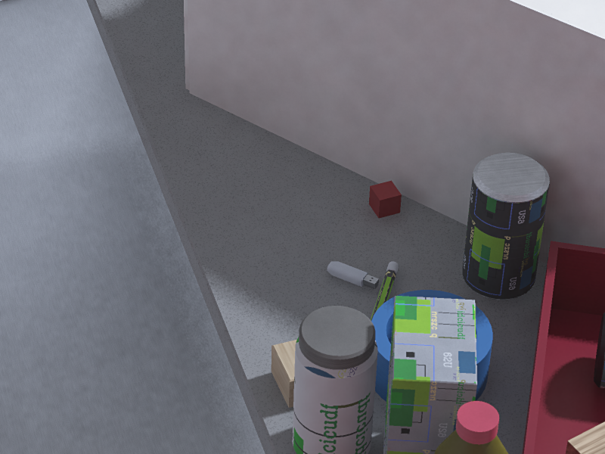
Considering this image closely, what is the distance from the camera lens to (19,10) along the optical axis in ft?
10.755

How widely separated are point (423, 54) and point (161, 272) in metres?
1.207

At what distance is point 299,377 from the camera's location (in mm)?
1430

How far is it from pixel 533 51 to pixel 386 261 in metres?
0.248

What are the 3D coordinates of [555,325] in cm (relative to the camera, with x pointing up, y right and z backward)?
(-8.6, 22.2, -161.0)

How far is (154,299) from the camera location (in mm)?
2726

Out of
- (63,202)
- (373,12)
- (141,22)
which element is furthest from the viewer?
(63,202)

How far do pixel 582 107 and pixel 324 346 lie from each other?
326 mm

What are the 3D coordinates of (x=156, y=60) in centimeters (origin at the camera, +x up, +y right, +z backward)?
(17.1, -15.0, -189.6)

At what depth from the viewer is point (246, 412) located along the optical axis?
2560 mm

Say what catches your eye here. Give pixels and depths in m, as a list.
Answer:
- plug (352, 275): 1.643 m
- can (504, 225): 1.575 m

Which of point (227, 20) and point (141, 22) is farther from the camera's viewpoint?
point (141, 22)

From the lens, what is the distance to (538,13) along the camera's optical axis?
152.4 cm

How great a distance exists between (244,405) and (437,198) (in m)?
0.919

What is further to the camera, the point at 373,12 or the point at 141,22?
the point at 141,22

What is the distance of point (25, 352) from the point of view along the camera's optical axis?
2.636 m

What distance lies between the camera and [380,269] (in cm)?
166.4

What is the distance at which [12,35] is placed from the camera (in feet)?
10.566
